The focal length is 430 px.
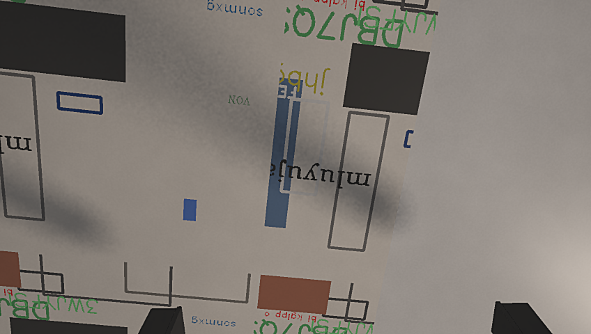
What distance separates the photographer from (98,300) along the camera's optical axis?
177 mm

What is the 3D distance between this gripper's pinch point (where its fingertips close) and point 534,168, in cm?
9.4

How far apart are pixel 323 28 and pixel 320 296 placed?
0.106 metres

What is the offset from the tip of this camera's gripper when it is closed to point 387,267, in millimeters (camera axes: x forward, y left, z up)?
(27, -23, 11)

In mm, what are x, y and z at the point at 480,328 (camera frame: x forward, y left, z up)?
(184, -80, -70)

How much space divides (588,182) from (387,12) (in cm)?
10.2

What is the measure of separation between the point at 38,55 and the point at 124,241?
74 mm

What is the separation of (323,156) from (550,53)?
3.43 inches

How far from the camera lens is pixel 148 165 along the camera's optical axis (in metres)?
0.159

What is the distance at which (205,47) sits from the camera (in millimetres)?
146

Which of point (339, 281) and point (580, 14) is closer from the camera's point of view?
point (580, 14)

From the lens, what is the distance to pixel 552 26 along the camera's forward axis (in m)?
0.146

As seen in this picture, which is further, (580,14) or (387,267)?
(387,267)

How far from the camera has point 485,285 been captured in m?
0.177

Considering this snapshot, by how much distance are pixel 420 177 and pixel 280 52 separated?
7.0 cm

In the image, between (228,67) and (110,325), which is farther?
(110,325)

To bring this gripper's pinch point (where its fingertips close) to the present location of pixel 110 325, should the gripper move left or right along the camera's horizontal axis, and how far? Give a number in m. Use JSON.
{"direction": "left", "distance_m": 0.093}

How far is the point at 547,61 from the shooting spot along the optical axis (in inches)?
5.88

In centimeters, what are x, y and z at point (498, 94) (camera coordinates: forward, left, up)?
(15.3, -7.3, 2.6)

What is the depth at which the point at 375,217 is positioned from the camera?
0.167 m

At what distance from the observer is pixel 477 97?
153mm

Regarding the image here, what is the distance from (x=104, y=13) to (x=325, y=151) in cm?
8.9

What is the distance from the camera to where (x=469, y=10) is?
144 millimetres

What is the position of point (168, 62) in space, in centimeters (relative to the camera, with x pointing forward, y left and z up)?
(14.7, 4.4, 3.6)
